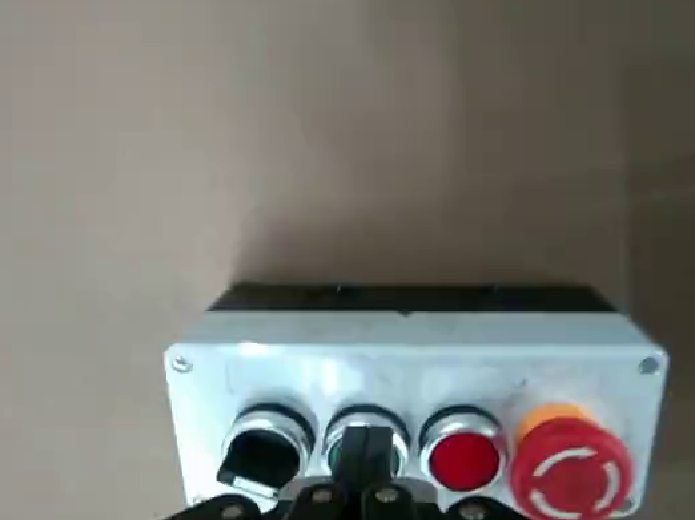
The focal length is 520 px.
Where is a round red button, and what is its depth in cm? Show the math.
Location: (571, 471)
Endpoints: (511, 472), (631, 472)
Size in the image = 631 - 511 = 120 px
Real size ≈ 3.7 cm
Depth = focal length * real size / size in the image = 520 * 3.7 / 120 = 16.0 cm
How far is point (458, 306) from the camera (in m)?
0.207
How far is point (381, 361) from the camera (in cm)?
17.2
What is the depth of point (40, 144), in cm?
21.4
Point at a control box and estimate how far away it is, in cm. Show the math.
Location: (518, 395)
Endpoints: (172, 404), (659, 406)
Size in the image = sqrt((659 - 172)^2 + (406 - 404)^2) = 487 px
Real size ≈ 16.8 cm
Depth = focal length * real size / size in the image = 520 * 16.8 / 487 = 17.9 cm
